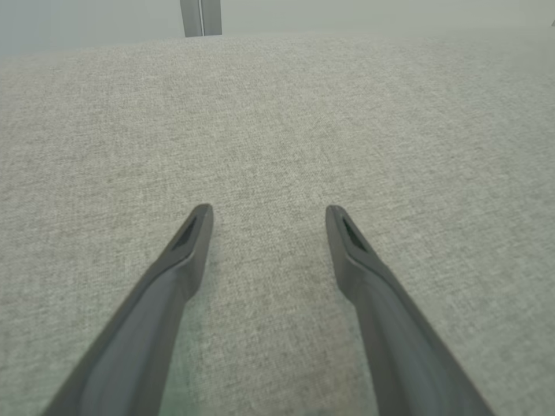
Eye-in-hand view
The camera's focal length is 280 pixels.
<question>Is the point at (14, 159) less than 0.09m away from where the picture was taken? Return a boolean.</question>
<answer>False</answer>
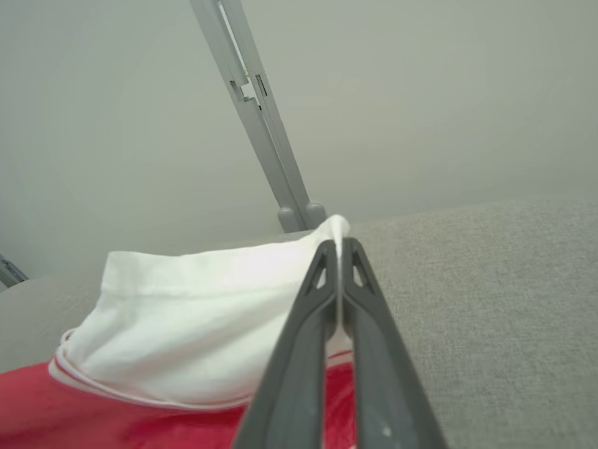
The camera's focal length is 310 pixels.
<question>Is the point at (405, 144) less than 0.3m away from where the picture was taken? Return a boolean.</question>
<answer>False</answer>
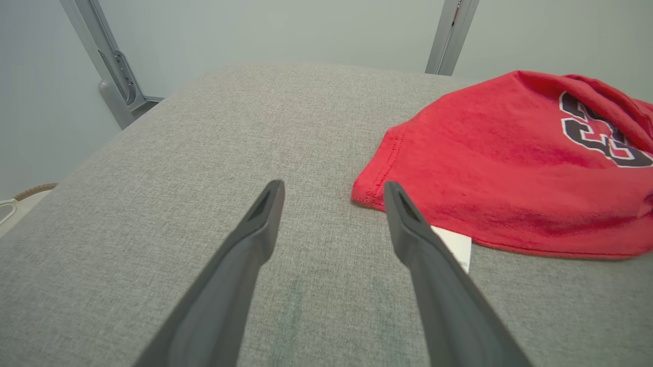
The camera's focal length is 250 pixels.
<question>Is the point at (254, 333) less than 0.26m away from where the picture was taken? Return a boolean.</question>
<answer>True</answer>
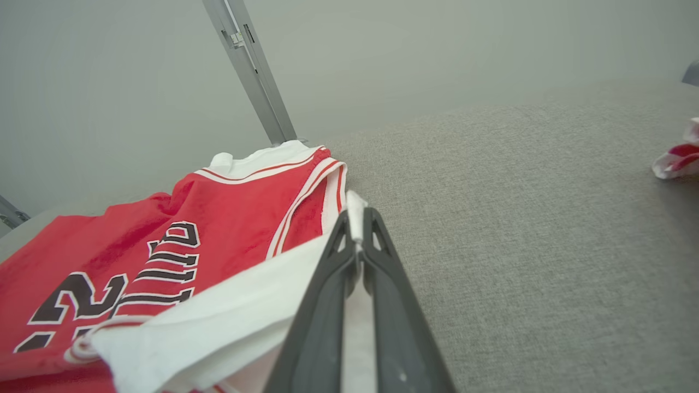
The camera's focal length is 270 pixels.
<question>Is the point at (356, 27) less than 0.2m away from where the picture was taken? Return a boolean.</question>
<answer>False</answer>
